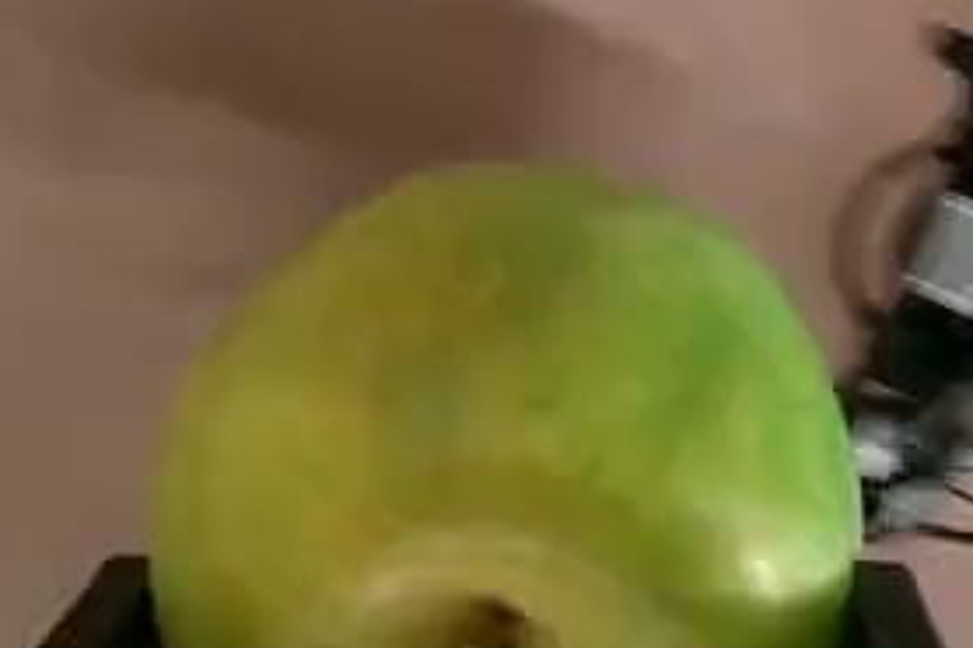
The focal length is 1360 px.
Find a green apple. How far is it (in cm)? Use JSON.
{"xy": [505, 506], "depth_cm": 12.0}
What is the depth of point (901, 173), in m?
0.92
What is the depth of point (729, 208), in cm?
82.4
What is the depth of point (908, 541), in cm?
105.0
